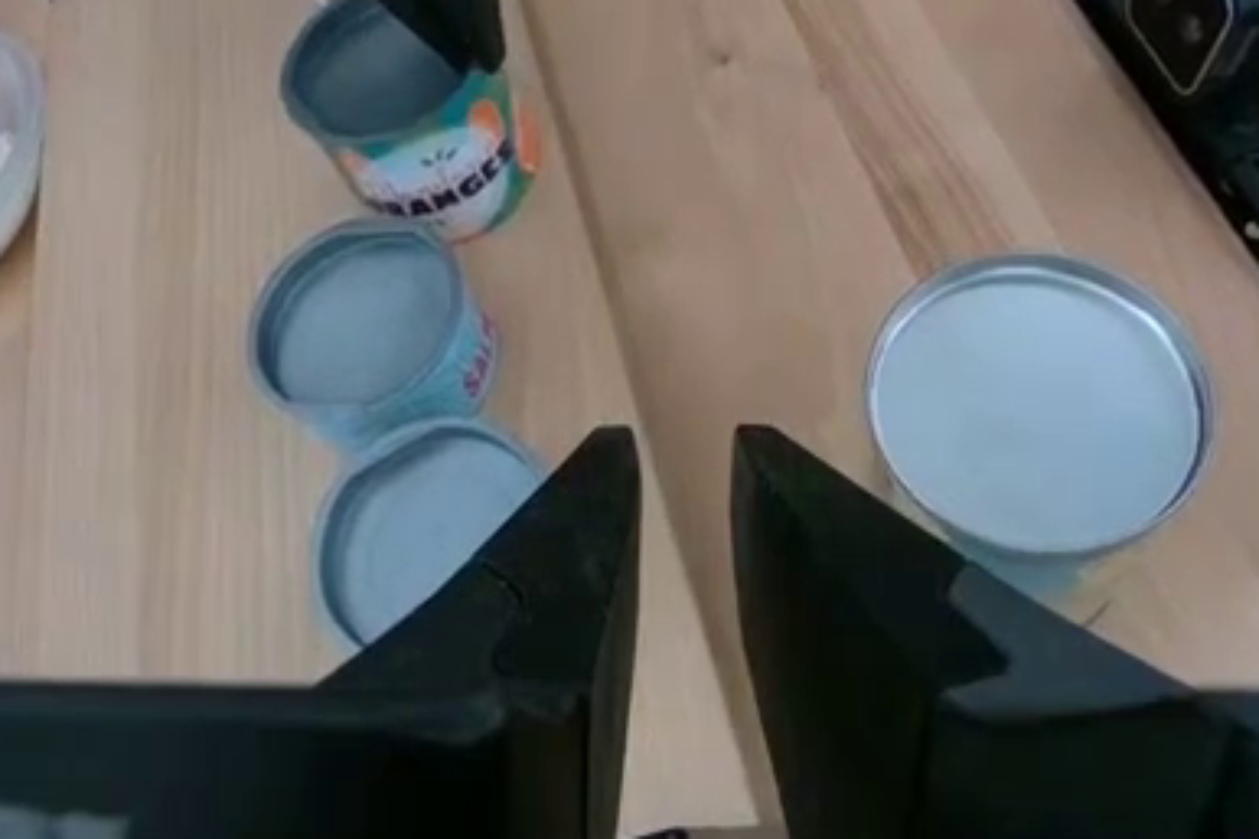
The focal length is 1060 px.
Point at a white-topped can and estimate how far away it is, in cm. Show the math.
Position in the image: (1035, 409)
Edge pixels: (870, 416), (1208, 402)
Size in the image = sqrt((1208 - 870)^2 + (416 - 402)^2) = 338 px
Actual size: about 6.7 cm
Depth = focal length * actual size / size in the image = 1060 * 6.7 / 338 = 21.0 cm
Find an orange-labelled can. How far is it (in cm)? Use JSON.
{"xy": [435, 174], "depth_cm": 31.1}
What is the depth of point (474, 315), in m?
0.299
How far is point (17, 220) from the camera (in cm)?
43.0
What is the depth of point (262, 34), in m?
0.415
